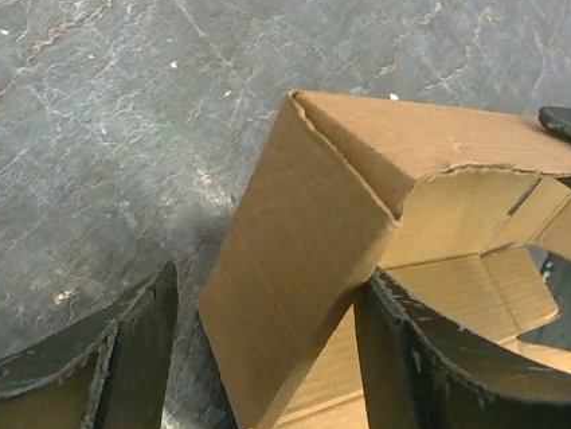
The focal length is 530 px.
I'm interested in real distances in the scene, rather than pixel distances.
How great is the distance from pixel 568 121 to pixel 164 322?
15.9 cm

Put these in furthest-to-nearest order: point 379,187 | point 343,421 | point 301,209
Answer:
point 343,421
point 301,209
point 379,187

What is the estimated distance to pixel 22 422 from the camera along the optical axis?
56 mm

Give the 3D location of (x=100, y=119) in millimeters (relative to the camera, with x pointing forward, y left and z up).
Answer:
(188, 67, 34)

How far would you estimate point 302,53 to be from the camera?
261 millimetres

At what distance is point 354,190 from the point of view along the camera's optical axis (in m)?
0.13

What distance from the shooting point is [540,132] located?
197 mm

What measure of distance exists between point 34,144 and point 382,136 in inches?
4.49

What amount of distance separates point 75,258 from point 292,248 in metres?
0.07

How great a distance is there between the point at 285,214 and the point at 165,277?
3.7 cm

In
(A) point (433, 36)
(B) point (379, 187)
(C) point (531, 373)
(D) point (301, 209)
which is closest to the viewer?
(C) point (531, 373)

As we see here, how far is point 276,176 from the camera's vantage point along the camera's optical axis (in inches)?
5.89

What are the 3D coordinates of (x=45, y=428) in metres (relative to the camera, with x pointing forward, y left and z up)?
(0.062, 0.029, -0.025)

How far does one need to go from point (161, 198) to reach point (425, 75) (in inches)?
7.85

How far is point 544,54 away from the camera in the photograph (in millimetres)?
443

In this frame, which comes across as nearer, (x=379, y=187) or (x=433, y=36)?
(x=379, y=187)

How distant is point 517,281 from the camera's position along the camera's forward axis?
0.996 ft

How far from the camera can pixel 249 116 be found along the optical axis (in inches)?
9.05

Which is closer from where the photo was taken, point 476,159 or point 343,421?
point 476,159

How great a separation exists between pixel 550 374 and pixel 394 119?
0.09 metres

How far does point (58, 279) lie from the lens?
16.6 centimetres

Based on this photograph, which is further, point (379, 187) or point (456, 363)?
point (379, 187)

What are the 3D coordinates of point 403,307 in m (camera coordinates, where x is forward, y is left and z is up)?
(0.110, -0.024, -0.019)
